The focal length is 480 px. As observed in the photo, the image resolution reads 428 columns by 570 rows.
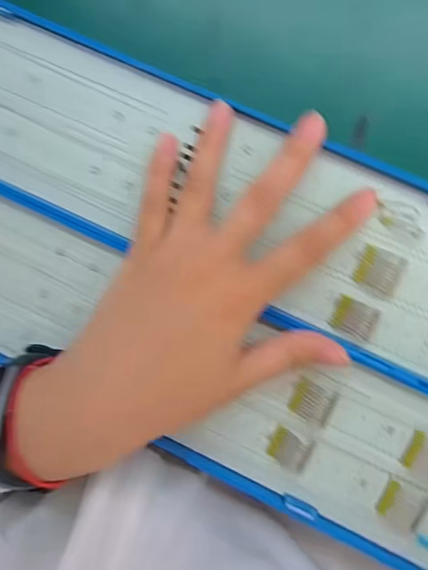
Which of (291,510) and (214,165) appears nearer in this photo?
(214,165)

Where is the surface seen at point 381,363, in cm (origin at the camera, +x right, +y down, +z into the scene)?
(8.1, 3.5, 23.5)

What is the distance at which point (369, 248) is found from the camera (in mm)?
235

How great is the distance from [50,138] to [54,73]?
0.033 m

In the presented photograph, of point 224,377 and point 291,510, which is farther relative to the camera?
point 291,510

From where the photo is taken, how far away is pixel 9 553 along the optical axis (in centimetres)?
22.7

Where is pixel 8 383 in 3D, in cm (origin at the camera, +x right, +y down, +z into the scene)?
(-9.1, 4.1, 21.9)

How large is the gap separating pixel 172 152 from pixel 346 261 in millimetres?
100

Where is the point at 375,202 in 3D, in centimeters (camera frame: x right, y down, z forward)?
(7.9, -4.2, 23.0)

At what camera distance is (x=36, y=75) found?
236mm

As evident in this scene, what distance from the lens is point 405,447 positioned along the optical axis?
0.245 metres

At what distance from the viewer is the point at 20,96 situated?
241 millimetres

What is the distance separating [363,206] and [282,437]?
124 millimetres

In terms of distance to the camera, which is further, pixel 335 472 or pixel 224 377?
pixel 335 472

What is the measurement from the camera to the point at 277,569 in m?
0.260

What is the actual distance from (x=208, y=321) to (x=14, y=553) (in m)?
0.138

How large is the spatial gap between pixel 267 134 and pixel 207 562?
0.689 feet

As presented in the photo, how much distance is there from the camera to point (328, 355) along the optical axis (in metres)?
0.225

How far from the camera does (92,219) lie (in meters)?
0.250

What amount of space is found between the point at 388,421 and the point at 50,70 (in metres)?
0.245

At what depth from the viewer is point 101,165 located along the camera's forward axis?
0.246m
